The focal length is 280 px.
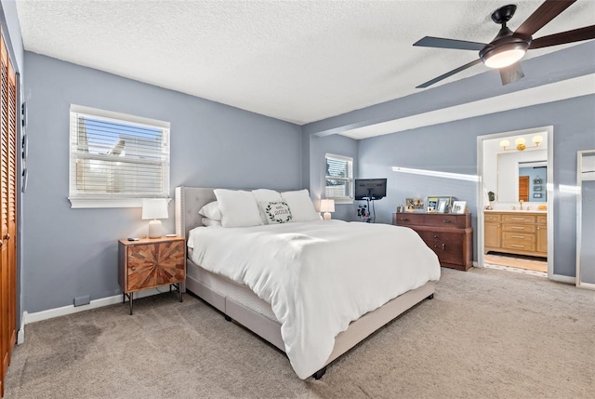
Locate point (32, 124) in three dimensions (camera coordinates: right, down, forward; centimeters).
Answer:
(-245, -70, 259)

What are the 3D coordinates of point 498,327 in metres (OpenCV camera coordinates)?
(1.74, 1.11, 2.43)

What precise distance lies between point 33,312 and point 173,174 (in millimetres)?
1852

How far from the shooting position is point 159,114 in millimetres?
3400

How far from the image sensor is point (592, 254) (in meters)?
3.53

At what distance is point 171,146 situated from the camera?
11.4ft

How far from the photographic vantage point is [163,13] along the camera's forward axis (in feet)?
6.77

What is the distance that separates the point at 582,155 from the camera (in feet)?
11.9

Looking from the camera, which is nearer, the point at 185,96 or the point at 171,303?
the point at 171,303

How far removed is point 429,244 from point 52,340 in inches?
194

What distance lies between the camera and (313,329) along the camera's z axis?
1654 millimetres

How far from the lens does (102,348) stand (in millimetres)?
2113

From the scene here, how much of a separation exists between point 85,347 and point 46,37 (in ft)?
8.38

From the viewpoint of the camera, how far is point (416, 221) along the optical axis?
4.93 m

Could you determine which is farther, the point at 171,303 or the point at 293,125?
the point at 293,125

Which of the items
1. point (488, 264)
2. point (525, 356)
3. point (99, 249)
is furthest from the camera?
point (488, 264)

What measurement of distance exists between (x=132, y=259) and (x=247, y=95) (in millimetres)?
2383

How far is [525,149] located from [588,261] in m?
2.72

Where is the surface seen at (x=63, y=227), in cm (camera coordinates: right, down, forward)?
(-229, 27, 275)

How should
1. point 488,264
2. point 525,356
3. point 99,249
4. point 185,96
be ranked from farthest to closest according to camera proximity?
point 488,264 > point 185,96 > point 99,249 > point 525,356

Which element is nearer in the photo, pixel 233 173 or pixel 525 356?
pixel 525 356

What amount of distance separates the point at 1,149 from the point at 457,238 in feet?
16.9

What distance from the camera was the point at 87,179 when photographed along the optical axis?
9.63 ft
